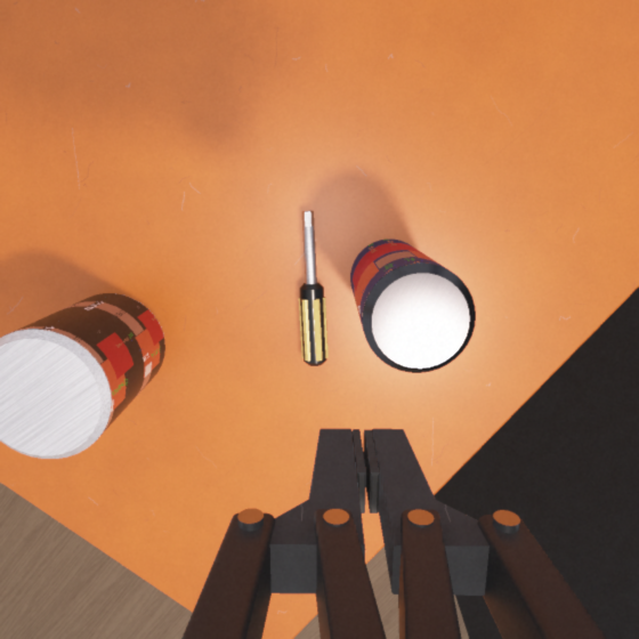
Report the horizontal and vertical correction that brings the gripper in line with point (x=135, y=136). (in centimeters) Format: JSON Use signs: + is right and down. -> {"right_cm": -13.5, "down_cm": -9.2}
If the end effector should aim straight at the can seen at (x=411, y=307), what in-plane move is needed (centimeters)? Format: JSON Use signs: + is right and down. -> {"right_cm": 3.1, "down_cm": -0.8}
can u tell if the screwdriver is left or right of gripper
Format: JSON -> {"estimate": "left"}
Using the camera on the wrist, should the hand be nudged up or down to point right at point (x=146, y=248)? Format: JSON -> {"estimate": "up"}
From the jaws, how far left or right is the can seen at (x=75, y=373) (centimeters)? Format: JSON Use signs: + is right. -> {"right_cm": -13.9}
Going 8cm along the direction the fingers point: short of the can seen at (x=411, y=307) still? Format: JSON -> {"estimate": true}
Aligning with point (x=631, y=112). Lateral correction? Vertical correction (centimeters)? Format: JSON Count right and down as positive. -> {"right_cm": 19.1, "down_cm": -10.7}
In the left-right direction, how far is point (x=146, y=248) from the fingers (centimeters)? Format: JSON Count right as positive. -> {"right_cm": -13.3}
